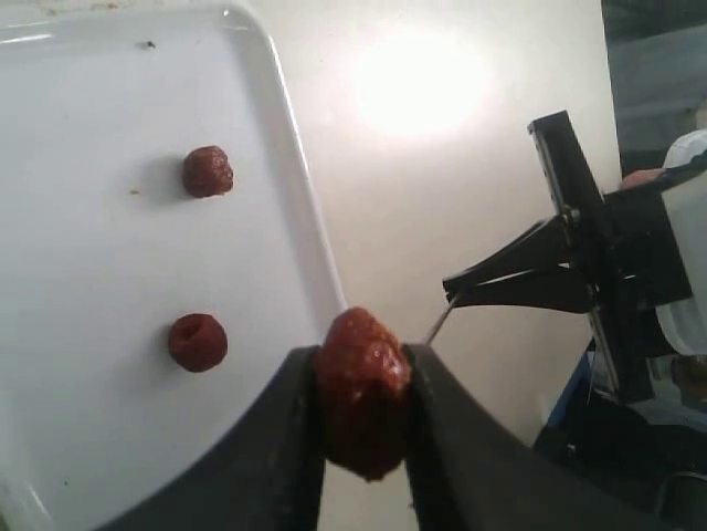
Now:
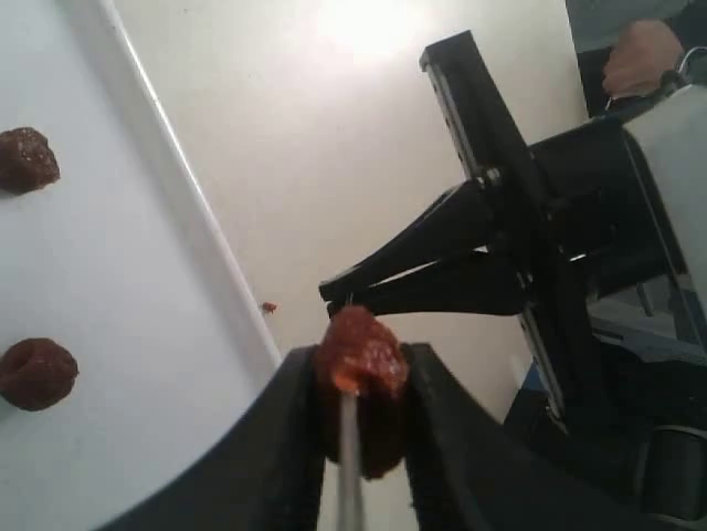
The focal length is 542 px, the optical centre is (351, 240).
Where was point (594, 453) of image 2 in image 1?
[614, 491]
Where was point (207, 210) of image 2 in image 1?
[321, 226]
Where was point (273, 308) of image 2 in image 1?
hidden
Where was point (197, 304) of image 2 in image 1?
[303, 305]
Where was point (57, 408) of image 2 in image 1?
[201, 375]
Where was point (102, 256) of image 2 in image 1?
[245, 254]
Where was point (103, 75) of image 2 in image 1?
[261, 109]
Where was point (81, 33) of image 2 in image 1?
[251, 74]
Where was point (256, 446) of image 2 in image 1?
on the gripper
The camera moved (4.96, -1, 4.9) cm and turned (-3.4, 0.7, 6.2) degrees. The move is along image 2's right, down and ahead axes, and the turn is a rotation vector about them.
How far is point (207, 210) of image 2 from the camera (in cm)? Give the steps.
Same point in image 1: (321, 226)
Lens distortion: small
Without the rotation = (321, 226) rotated by (3.4, -0.7, -6.2) degrees = (311, 197)
Disparity in x = 311 - 207 = 104 px
Pixels from centre = 311 - 351 = -40 px
Depth = (focal length · move right - pixels from centre · move ahead) / disparity = (542 · 4.96 - (-40) · 4.9) / 104 = (2688.32 - (-196)) / 104 = 2884.32 / 104 = 27.7 cm
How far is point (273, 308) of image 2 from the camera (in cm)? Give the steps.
Same point in image 1: hidden, so can't triangulate
Estimated depth ≈ 32.1 cm
